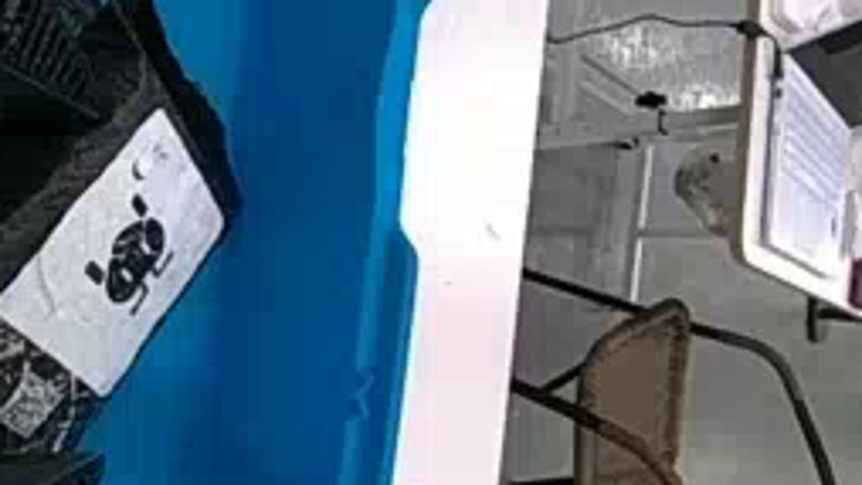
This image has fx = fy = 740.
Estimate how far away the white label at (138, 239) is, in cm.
19.9
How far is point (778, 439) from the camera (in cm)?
371.4
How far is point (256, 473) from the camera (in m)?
0.250
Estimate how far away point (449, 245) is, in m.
0.375
